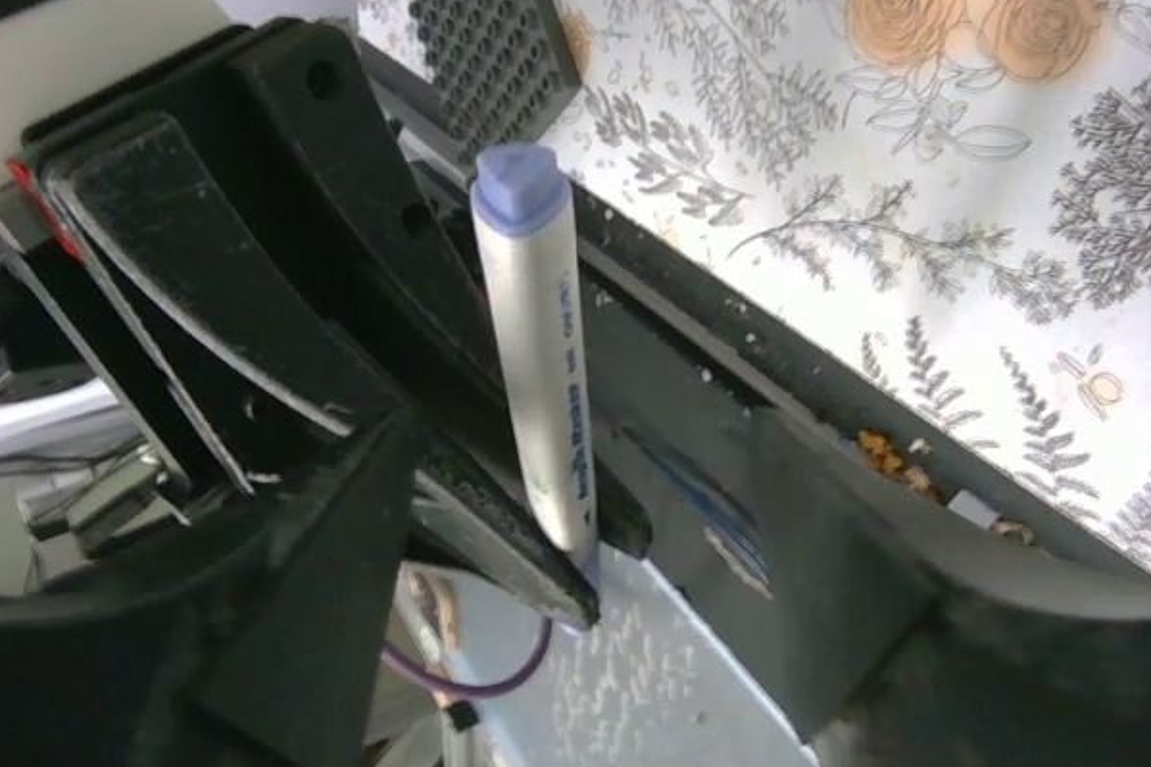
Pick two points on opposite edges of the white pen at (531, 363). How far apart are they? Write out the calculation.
True size ~ 1.2 cm
Edge pixels: (503, 367), (585, 358)
Apparent size = sqrt((585 - 503)**2 + (367 - 358)**2) = 82 px
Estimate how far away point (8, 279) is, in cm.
24.2
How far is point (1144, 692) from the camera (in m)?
0.05
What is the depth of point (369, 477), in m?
0.12
